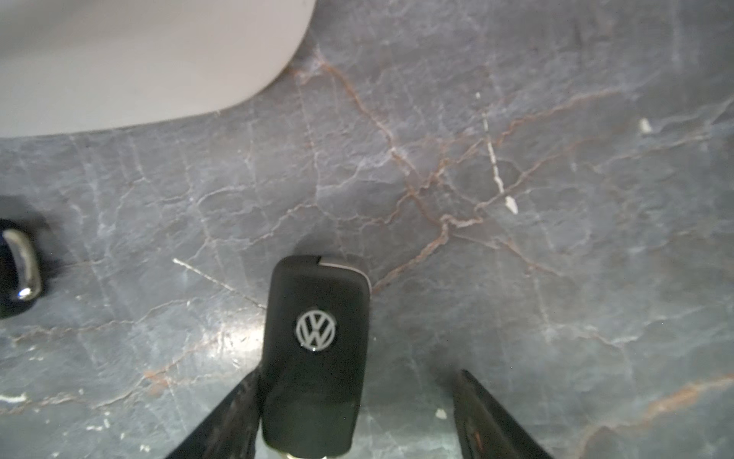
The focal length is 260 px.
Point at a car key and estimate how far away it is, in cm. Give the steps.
Location: (317, 322)
Edge pixels: (262, 351), (364, 363)
Size in pixels = sqrt((364 - 262)**2 + (363 - 351)**2) = 103 px
True size ~ 3.2 cm
Depth = focal length * true size / size in pixels = 260 * 3.2 / 103 = 8.1 cm
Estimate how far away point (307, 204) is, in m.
0.091
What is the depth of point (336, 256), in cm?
9.2
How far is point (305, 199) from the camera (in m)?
0.090
